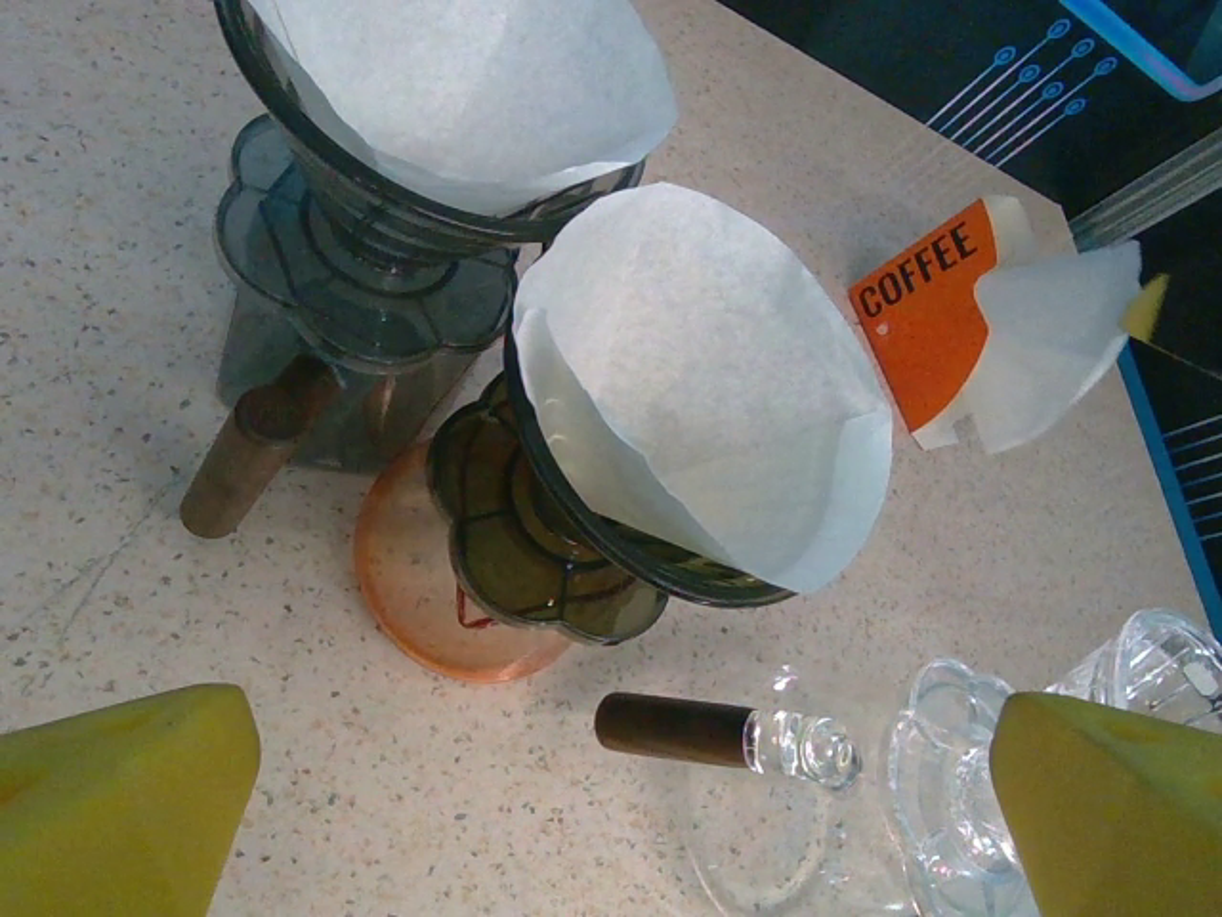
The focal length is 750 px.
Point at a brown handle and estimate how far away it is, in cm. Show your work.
Position in the image: (678, 728)
Opposite edges: (668, 760), (675, 699)
Size in the image = sqrt((675 - 668)^2 + (760 - 699)^2) = 61 px
True size: about 2.1 cm
Depth = focal length * true size / size in the image = 750 * 2.1 / 61 = 25.8 cm
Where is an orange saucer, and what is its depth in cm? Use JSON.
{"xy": [430, 574], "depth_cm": 29.4}
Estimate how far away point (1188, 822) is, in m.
0.062
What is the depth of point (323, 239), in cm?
22.2
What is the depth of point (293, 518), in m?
0.285
